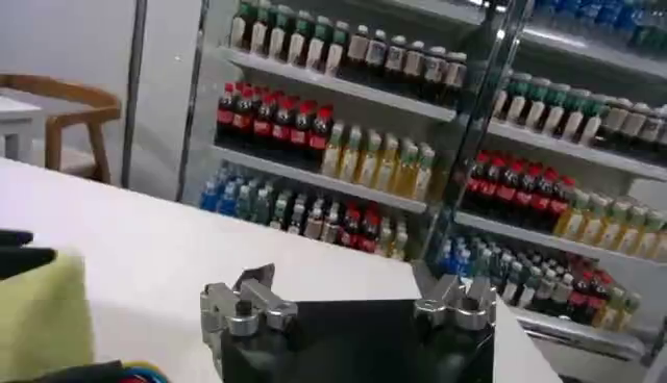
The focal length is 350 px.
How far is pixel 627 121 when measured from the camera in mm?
1256

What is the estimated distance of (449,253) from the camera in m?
1.441

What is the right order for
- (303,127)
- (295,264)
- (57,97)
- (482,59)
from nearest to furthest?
(295,264) < (482,59) < (303,127) < (57,97)

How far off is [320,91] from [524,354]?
135.7 centimetres

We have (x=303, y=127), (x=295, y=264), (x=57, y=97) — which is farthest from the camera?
(x=57, y=97)

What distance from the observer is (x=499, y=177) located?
1330 mm

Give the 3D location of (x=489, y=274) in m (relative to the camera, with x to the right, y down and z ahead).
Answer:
(0.627, 0.314, 1.420)

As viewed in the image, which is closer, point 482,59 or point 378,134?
point 482,59

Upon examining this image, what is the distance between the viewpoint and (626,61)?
47.34 inches

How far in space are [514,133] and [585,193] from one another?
42.5 centimetres

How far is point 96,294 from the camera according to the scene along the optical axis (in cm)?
36.2

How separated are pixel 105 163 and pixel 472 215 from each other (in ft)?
5.146

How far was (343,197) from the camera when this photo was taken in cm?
157.4

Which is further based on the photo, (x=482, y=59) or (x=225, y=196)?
(x=225, y=196)

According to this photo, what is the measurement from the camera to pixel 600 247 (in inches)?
54.39

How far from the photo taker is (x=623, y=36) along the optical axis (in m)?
1.207

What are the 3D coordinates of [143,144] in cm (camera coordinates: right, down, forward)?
(-110.2, -30.6, 194.6)

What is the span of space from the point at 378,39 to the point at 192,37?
1081mm

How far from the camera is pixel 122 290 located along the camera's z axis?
375 millimetres

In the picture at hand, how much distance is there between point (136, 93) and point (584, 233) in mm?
2255

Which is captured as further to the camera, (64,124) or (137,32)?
(137,32)

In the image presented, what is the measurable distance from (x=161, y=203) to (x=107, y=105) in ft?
4.281

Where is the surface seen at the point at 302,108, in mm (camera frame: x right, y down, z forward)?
(-131, -337, 1301)
